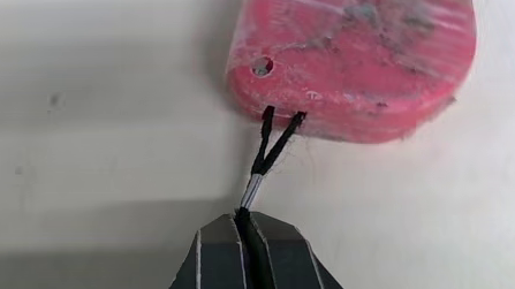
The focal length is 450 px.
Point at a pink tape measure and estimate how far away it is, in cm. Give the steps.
Location: (354, 36)
Edge pixels: (241, 10), (470, 64)
Size in the image = √((470 − 241)² + (64 − 10)²) = 235 px
Physical size ≈ 5.7 cm
Distance from the camera = focal length × physical size ÷ size in the image = 450 × 5.7 ÷ 235 = 10.9 cm
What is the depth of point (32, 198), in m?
0.110
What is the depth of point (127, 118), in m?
0.117
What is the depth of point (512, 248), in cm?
10.3
